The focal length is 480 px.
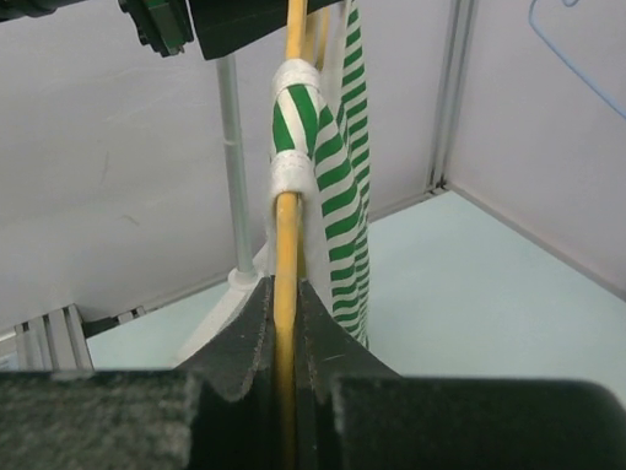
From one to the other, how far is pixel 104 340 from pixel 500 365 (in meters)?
0.543

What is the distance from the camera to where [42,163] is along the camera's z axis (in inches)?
23.46

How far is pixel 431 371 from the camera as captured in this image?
62.6 cm

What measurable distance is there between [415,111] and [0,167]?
0.674m

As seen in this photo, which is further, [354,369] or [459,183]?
[459,183]

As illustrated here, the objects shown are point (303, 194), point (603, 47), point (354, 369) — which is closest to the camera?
point (354, 369)

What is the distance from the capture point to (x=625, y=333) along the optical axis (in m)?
0.671

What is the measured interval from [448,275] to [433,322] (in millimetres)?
106

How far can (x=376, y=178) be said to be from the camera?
931mm

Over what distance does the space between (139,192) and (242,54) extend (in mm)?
245

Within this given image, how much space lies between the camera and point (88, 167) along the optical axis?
631 millimetres

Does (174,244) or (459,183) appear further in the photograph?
(459,183)

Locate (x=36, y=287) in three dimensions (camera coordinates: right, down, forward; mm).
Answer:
(-406, 77, 679)

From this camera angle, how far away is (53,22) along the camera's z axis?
52.2 centimetres

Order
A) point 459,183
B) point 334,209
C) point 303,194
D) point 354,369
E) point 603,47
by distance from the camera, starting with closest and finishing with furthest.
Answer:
point 354,369, point 303,194, point 334,209, point 603,47, point 459,183

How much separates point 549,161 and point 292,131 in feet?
2.487

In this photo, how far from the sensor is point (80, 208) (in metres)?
0.653

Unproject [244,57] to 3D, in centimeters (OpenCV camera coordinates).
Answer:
(-9.6, -24.9, 66.6)

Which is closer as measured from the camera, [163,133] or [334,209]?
[334,209]

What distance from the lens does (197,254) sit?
0.801 metres

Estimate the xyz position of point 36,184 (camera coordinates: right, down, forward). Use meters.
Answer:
(-0.361, -0.066, 0.605)

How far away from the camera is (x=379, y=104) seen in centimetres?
84.0

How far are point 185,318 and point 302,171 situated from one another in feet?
2.042
